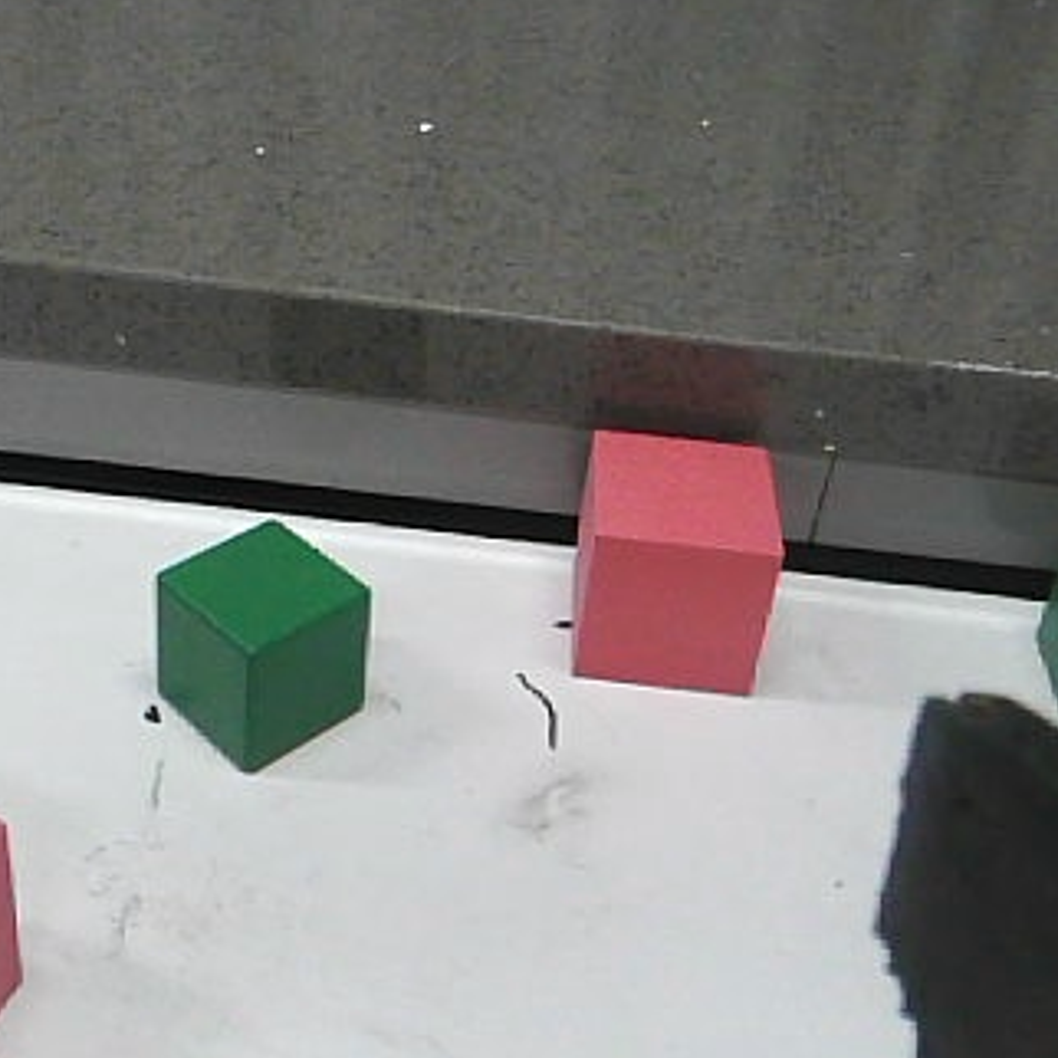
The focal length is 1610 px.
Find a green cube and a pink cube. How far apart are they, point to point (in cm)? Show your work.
Green cube: pixel (264, 622), depth ≈ 47.6 cm
Pink cube: pixel (681, 514), depth ≈ 51.7 cm
Difference in the image plane ≈ 13.4 cm
Depth difference = 51.7 − 47.6 = 4.1 cm
Distance = √(difference in the image plane² + depth difference²) = √(13.4² + 4.1²) = 14.0 cm
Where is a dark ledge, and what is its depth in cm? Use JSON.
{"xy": [997, 195], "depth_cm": 65.4}
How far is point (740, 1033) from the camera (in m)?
0.427
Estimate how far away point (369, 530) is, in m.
0.598
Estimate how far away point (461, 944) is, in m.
0.445
